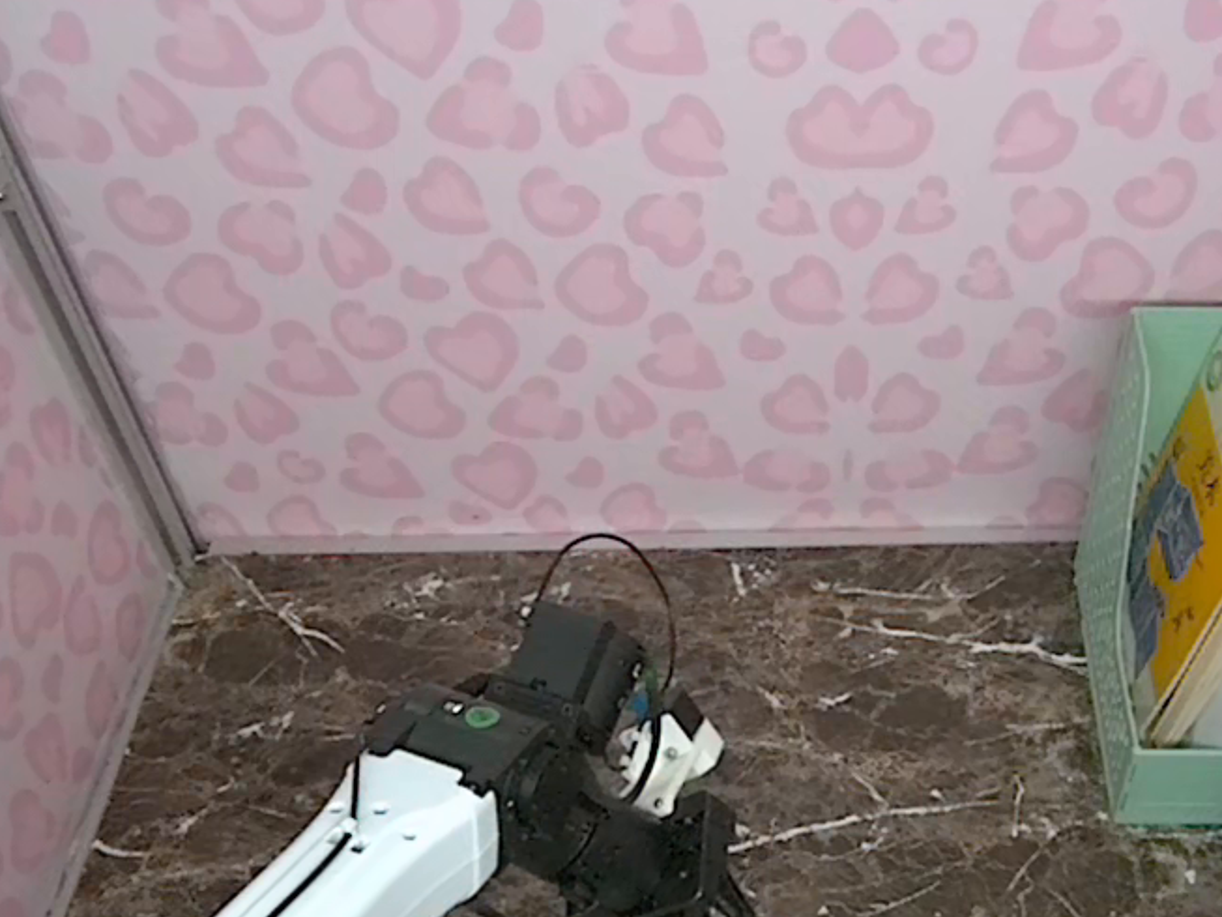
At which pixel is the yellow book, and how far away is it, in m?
(1219, 506), 0.986 m
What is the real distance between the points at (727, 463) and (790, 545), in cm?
9.3
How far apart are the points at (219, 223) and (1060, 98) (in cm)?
61.6
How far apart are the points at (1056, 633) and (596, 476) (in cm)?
42.0
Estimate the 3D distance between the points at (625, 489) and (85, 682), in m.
0.473
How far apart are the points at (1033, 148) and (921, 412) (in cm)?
24.1
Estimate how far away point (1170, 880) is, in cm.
101.9
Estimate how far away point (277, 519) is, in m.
1.261
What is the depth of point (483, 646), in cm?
117.0
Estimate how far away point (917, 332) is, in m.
1.111
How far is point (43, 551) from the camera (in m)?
1.076
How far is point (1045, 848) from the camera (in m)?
1.038
